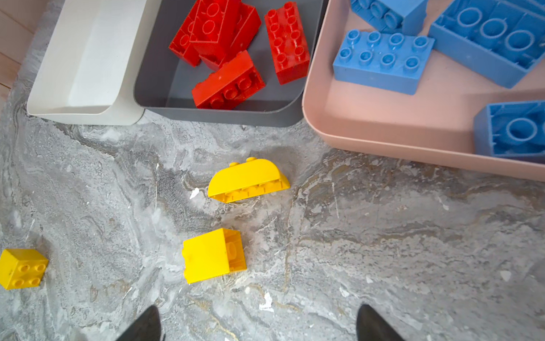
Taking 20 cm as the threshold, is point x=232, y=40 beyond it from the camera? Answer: yes
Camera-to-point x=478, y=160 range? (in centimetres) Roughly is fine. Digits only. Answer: 14
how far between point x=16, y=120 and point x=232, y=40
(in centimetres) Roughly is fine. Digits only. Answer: 44
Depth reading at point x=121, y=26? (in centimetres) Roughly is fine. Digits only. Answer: 36
